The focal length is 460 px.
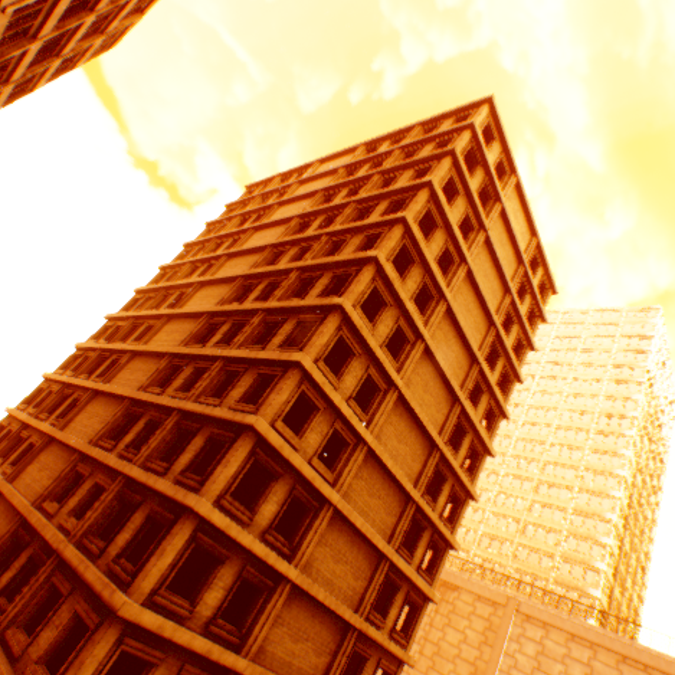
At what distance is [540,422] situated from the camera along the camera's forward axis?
217 ft

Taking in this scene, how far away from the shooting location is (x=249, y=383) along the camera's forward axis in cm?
1828

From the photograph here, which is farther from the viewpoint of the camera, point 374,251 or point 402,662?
point 402,662

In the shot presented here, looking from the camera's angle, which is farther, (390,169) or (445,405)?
(390,169)

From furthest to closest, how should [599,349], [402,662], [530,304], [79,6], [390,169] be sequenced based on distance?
1. [599,349]
2. [530,304]
3. [390,169]
4. [402,662]
5. [79,6]

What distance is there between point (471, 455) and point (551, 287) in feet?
51.0

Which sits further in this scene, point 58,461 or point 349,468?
point 58,461

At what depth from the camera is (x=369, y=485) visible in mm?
20291

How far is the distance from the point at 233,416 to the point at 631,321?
73686 millimetres

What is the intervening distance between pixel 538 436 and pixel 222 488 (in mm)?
60218

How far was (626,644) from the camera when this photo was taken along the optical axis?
36359 mm

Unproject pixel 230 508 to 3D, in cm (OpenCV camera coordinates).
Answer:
(-345, 564, 1529)

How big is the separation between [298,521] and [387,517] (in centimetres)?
531

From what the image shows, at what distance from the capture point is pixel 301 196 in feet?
109

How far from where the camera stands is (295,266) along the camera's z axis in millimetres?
23724

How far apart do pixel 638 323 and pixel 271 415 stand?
2865 inches

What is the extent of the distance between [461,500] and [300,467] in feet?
42.6

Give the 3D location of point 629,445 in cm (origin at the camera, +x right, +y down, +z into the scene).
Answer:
(3774, 1393, 5692)

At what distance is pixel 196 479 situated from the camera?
612 inches

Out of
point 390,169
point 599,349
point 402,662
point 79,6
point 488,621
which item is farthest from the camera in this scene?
point 599,349

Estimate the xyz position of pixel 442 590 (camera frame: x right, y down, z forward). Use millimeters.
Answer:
(11223, 26788, 47671)

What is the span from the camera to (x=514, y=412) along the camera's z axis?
70.1 metres

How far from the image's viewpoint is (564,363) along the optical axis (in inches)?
2814
